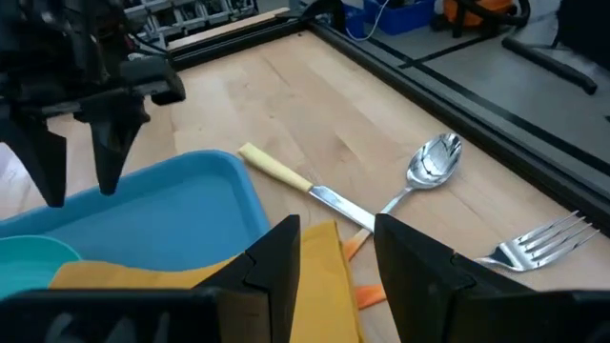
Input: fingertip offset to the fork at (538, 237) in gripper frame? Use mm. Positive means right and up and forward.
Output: +173, -76, +112
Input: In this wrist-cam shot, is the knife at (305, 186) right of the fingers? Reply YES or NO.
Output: NO
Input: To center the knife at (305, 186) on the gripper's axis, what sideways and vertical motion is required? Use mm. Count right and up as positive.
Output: -11, -65
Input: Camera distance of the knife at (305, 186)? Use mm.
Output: 308
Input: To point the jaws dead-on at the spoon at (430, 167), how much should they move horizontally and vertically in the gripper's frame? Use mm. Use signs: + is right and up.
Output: +107, -41
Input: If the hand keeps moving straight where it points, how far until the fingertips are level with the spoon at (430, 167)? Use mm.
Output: 179
